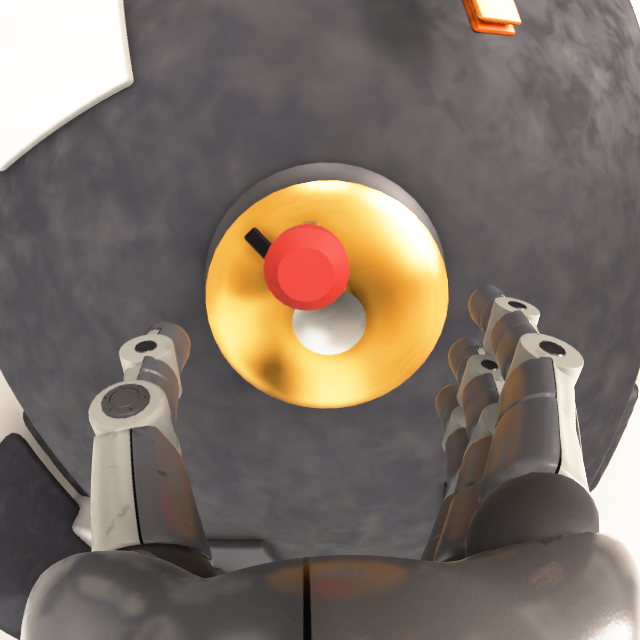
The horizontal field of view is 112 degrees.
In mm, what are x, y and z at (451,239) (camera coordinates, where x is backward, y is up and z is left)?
(-239, 63, -104)

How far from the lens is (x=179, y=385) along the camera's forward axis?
140 millimetres

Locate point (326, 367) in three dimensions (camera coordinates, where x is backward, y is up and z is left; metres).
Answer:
(-0.224, -0.033, -0.004)

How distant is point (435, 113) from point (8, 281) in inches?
17.54

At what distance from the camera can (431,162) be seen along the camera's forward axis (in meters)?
0.214

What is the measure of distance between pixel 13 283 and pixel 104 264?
5.72 inches

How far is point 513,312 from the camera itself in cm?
11.2

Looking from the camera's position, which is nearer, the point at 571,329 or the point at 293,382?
the point at 293,382

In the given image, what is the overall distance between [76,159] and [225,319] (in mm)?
201

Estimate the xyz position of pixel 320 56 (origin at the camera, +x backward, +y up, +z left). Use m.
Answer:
(-0.181, 0.188, 0.000)

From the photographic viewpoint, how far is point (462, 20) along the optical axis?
162 millimetres

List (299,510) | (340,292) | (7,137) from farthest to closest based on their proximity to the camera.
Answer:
(299,510)
(7,137)
(340,292)

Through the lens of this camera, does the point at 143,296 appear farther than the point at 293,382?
Yes

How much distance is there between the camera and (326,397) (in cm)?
23.5

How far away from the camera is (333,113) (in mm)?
200

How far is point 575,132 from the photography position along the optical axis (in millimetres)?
194

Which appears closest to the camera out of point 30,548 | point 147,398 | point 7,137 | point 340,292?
point 147,398

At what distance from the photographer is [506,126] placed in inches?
7.82

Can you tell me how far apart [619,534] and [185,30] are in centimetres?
172.2

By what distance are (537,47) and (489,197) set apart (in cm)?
15.5

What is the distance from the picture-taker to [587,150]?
19.9 centimetres

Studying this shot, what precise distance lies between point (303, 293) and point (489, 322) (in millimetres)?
80

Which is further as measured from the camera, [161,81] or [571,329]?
[571,329]
